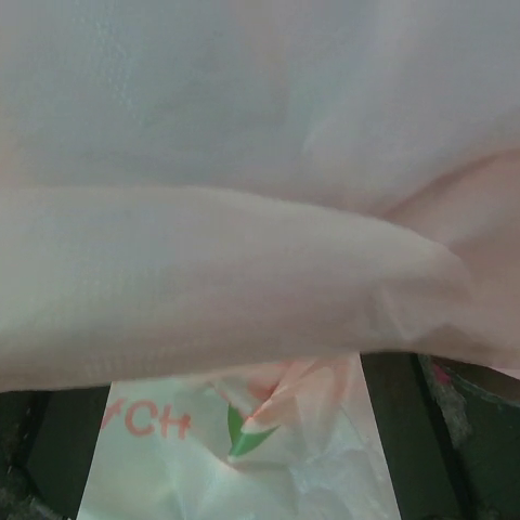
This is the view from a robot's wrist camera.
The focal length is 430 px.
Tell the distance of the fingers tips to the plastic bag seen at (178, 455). It's 6 centimetres.
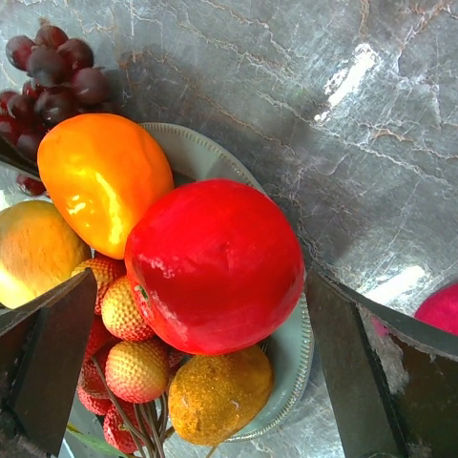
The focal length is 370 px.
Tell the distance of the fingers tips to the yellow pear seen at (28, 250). It's 14 centimetres.
